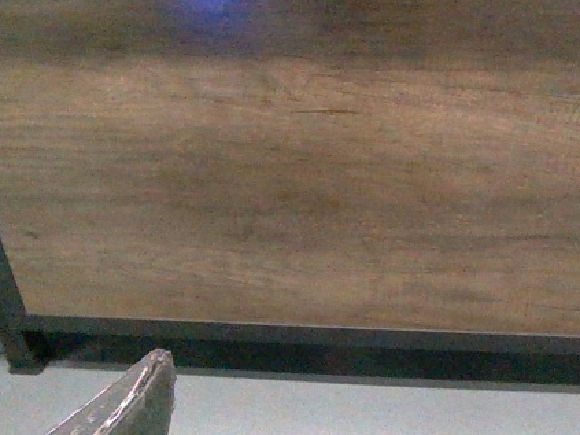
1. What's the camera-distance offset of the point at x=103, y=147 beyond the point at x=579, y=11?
Measured from the camera, the point at x=103, y=147 sits behind the point at x=579, y=11 by 5.7 in.
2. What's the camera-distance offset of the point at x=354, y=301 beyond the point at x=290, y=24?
Measured from the camera, the point at x=354, y=301 sits behind the point at x=290, y=24 by 5.8 in.
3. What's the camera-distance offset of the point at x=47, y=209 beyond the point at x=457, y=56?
Measured from the camera, the point at x=47, y=209 sits behind the point at x=457, y=56 by 6.3 in.
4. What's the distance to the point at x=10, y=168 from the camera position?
As far as I can tell, the point at x=10, y=168 is 25.7 in from the camera.
